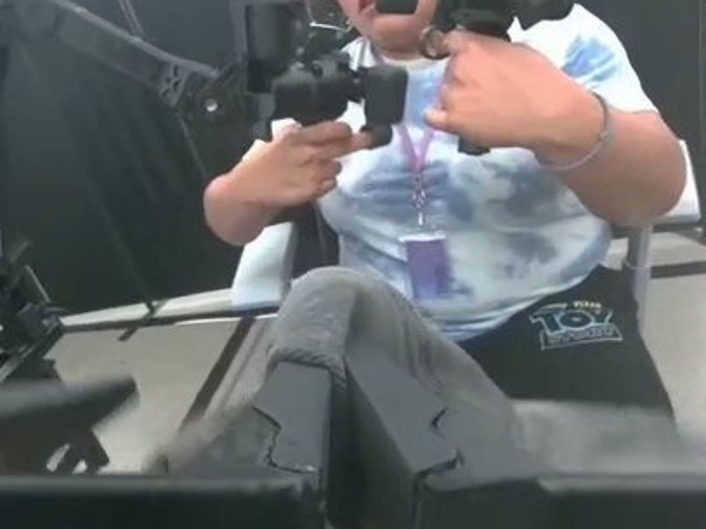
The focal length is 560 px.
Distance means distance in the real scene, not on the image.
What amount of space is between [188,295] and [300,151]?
1.95 m

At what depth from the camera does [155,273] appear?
2.33 meters

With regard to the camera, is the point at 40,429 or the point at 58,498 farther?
the point at 40,429

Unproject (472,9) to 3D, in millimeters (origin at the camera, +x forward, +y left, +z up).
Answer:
(488, -99, 215)

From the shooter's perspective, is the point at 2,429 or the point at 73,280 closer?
the point at 2,429

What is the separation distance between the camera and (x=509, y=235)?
2.562ft

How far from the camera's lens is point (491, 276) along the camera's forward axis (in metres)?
0.79

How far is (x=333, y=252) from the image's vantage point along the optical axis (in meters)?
1.07

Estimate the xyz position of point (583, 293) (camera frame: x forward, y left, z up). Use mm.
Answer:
(820, -315, -41)

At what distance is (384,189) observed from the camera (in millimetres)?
790

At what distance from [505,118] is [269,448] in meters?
0.48

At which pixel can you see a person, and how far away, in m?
[488,176], 0.746 m

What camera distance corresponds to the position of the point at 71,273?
2.43 m

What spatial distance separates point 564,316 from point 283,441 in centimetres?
78.8

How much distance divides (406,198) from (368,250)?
10.5 cm

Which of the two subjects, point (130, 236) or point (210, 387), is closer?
point (210, 387)

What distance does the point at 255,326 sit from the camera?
212.5cm

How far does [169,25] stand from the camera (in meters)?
1.74
